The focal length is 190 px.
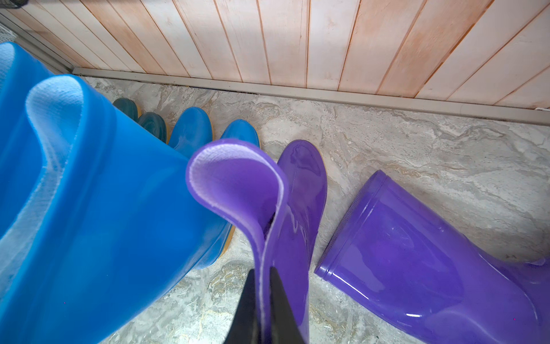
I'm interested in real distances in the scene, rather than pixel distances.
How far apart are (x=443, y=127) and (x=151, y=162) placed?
416 mm

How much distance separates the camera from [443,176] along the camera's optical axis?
0.972ft

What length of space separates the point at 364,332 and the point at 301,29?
42.5 centimetres

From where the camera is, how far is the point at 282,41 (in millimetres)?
324

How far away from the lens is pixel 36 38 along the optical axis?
1.602 ft

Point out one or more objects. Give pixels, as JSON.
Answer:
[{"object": "purple boot", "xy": [238, 178]}]

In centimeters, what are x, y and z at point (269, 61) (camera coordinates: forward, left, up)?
(36.6, -1.1, 19.2)

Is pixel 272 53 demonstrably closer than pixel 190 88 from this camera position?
Yes

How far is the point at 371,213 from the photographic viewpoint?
0.873ft

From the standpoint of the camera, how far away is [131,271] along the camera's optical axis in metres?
0.138

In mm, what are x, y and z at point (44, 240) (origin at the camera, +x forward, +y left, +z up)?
(90, 103, -31)

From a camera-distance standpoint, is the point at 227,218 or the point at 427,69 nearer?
the point at 227,218

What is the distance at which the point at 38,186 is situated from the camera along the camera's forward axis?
95 mm

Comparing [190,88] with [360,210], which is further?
[190,88]

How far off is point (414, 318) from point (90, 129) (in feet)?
1.175

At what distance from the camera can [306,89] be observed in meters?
0.390

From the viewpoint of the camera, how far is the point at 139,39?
1.333 feet

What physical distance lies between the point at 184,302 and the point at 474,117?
562 millimetres
